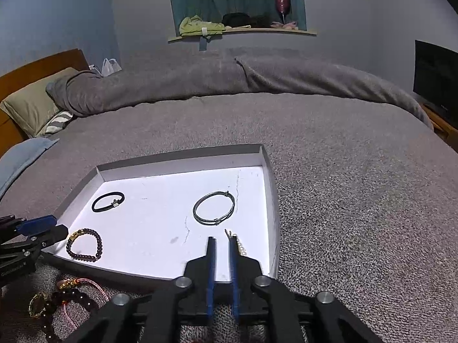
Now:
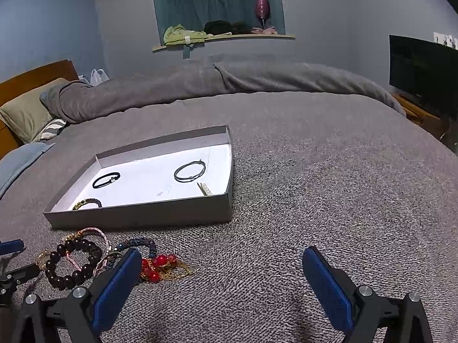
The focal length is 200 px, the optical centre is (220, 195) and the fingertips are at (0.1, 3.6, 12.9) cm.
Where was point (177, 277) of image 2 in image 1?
out of view
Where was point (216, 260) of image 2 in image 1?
out of view
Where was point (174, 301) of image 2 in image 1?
out of view
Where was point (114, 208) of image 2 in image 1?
[115, 272]
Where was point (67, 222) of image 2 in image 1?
[63, 264]
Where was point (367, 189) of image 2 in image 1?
[419, 246]
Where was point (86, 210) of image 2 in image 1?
[83, 259]
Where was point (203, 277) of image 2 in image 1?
out of view
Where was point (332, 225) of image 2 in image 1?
[386, 304]
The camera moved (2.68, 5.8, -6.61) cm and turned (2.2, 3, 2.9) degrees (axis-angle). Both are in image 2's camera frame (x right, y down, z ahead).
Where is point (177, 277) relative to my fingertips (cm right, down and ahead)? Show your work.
In image 1: out of view, so can't triangulate
Estimated depth: about 16.0 cm
Right of the camera: about -3.7 cm
Down from the camera: about 7.1 cm
From the fingertips = (right, down, depth) - fingertips = (-3.7, 7.1, 16.0) - (0.1, 3.6, 12.9) = (-3.8, 3.5, 3.1) cm
Between the fingers? no
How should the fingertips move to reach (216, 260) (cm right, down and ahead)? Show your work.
In image 1: out of view, so can't triangulate
Estimated depth: about 16.6 cm
Right of the camera: about -0.4 cm
Down from the camera: about 5.6 cm
From the fingertips = (right, down, depth) - fingertips = (-0.4, 5.6, 16.6) - (0.1, 3.6, 12.9) = (-0.5, 2.0, 3.7) cm
Between the fingers? no
